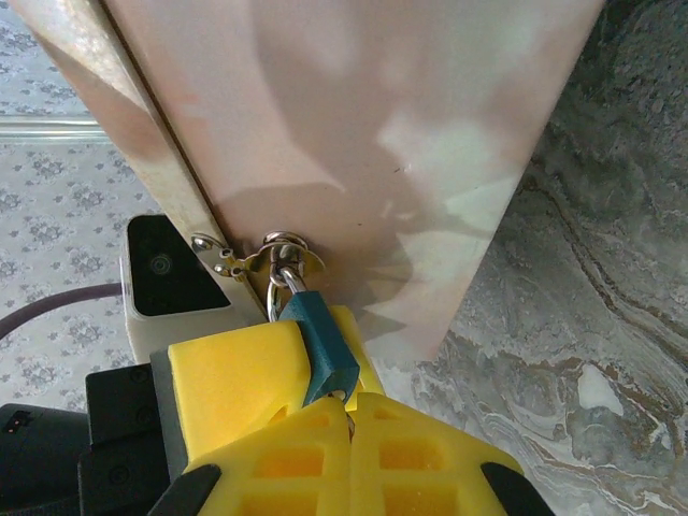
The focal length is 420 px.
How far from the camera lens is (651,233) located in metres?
0.132

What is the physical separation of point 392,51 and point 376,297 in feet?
0.288

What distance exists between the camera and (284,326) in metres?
0.100

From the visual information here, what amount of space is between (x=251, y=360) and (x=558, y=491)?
6.53 inches

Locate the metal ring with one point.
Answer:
[285, 253]

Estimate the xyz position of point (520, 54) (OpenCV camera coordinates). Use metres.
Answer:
(0.029, -0.034, 0.069)

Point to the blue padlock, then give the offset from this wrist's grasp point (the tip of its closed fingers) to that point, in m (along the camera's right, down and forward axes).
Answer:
[324,346], offset (-0.006, -0.016, 0.001)

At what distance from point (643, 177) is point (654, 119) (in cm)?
1.8

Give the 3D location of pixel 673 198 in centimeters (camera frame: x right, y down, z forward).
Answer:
(9.8, -1.8, 12.4)

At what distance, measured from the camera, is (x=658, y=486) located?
0.445ft

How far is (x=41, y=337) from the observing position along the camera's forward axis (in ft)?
2.189

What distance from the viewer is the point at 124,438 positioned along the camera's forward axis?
0.449 ft

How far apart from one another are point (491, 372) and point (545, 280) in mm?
75

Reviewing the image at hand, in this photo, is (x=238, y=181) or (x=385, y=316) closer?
(x=238, y=181)

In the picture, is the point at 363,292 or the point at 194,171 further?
the point at 363,292

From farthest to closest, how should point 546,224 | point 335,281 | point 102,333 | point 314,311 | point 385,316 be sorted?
point 102,333
point 546,224
point 385,316
point 335,281
point 314,311

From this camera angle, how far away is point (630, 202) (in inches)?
5.47

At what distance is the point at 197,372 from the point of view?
10.0cm

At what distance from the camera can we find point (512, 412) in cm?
21.7
